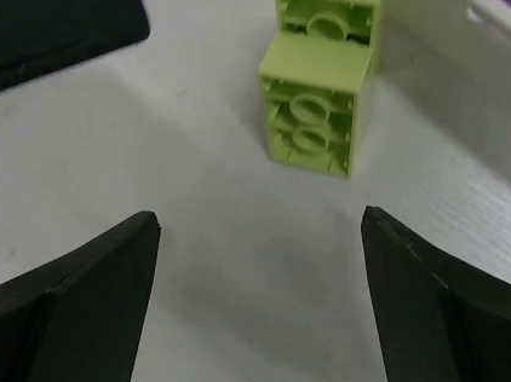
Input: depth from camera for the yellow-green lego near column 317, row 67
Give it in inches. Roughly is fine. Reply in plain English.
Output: 6 in.
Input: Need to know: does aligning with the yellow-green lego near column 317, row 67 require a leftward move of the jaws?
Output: No.
